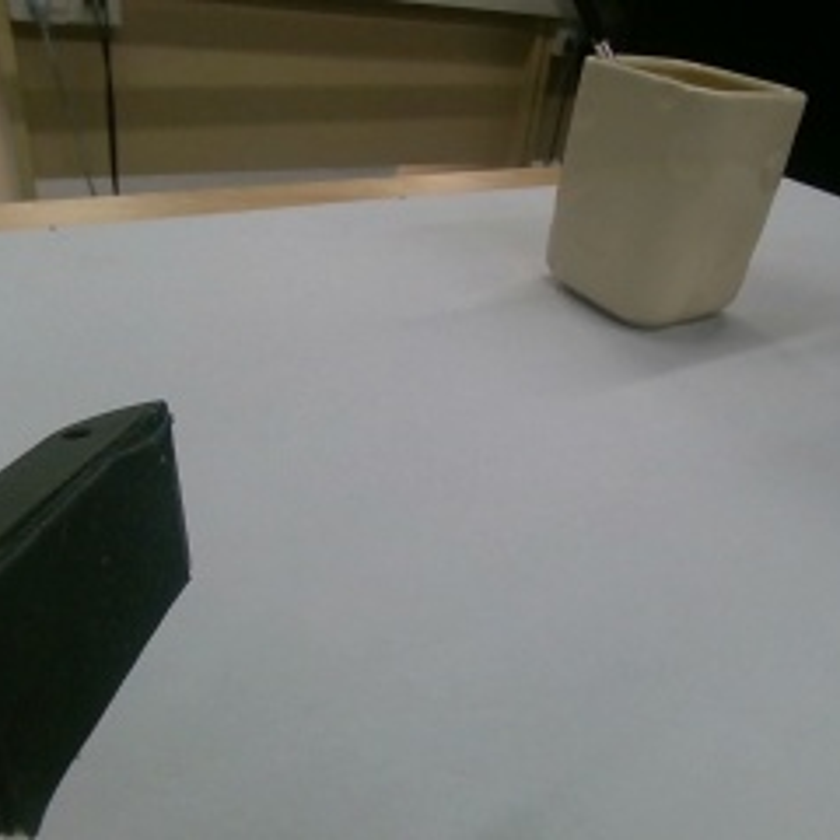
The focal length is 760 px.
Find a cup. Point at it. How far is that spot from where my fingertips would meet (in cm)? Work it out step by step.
Where the fingertips would meet: pixel (548, 463), depth ≈ 11.2 cm
Cup: pixel (673, 190), depth ≈ 31.7 cm
Forward = object depth − fingertip depth = 31.7 − 11.2 = 20.5 cm
Right of the fingertips ≈ 7.2 cm
Down from the fingertips ≈ -10.2 cm
Straight-line distance = √(forward² + right² + down²) = √(20.5² + 7.2² + (-10.2)²) = 24.0 cm
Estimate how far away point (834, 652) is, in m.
0.203
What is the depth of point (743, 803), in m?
0.163
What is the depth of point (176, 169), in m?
1.529
